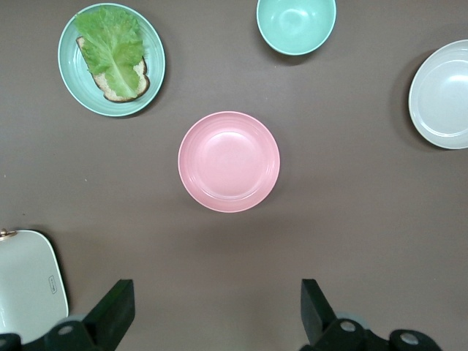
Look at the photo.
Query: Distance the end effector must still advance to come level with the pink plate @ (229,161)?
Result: 41.3 cm
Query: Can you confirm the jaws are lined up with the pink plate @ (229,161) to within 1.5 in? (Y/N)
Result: N
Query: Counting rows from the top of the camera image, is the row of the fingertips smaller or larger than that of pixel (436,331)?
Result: smaller
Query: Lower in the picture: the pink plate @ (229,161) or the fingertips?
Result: the fingertips
